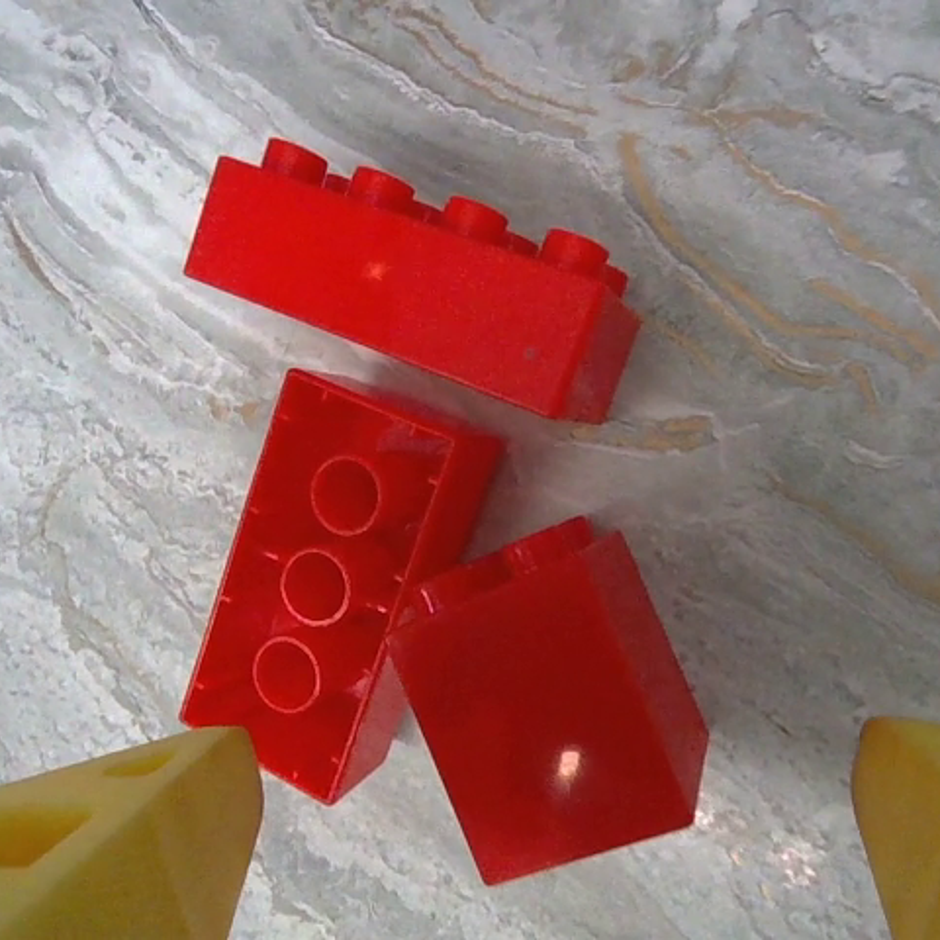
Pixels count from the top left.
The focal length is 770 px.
Which way should a wrist camera swing, right or left, to re-center its view from the squarish red brick @ <547, 707> to the upturned brick @ <333, 576>?
1: left
2: right
Answer:
1
Suppose the image were accidentally flipped horizontally. Would the squarish red brick @ <547, 707> then show up to the left or right of the upturned brick @ <333, 576>?
1: left
2: right
Answer:
1
In a NumPy image array indexed as img[row, col] with row 0 at the top, is the row index of the long brick @ <412, 275> smaller than that of the squarish red brick @ <547, 707>?
1: yes
2: no
Answer:
1
